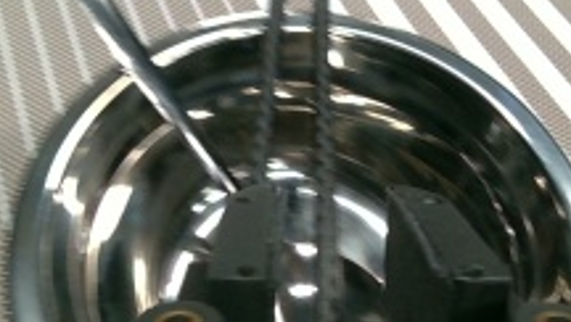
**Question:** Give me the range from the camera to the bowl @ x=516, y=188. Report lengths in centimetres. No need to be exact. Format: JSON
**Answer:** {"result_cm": 15}

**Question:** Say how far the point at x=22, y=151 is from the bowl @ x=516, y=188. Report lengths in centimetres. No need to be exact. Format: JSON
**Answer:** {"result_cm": 16}

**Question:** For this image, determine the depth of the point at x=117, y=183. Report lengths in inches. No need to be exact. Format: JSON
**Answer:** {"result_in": 6}

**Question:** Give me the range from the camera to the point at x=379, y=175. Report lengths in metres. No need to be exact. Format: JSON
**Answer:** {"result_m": 0.18}

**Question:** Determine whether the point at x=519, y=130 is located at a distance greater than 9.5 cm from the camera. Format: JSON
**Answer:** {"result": true}

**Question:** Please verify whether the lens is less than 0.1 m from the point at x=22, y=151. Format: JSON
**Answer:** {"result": false}

